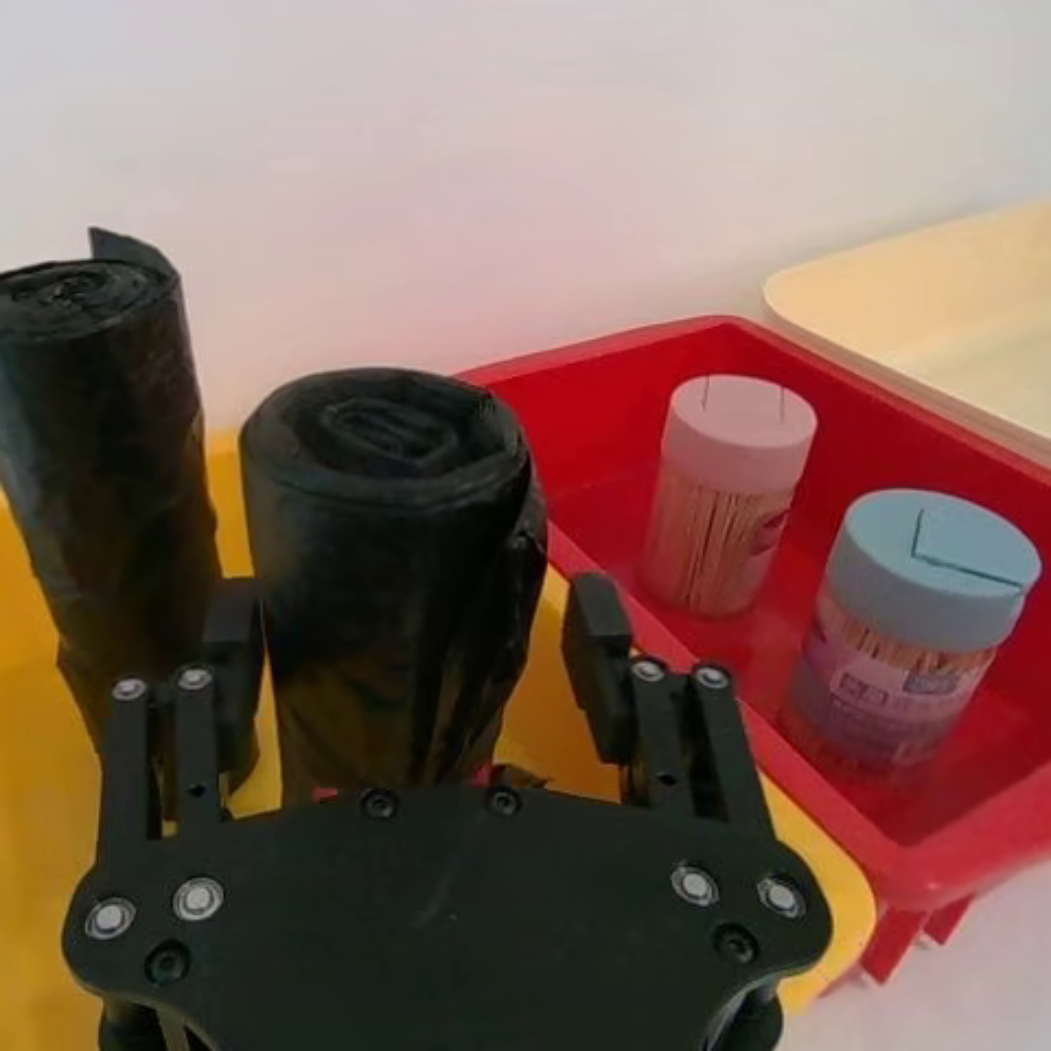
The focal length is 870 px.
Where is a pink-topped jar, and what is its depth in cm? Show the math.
Position in the image: (725, 493)
Edges: (687, 610), (753, 380)
Span in the image = sqrt((753 - 687)^2 + (610 - 380)^2) = 239 px
Actual span ≈ 10.1 cm
Depth = focal length * actual span / span in the image = 870 * 10.1 / 239 = 36.8 cm
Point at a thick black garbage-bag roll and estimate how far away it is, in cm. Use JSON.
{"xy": [386, 504], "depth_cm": 14.2}
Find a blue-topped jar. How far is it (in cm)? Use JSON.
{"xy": [907, 625], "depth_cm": 25.7}
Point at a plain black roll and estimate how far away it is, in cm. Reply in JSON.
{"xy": [79, 439], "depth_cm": 18.5}
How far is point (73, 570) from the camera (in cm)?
20.8
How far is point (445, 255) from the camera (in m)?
0.428
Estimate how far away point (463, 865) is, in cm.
11.0
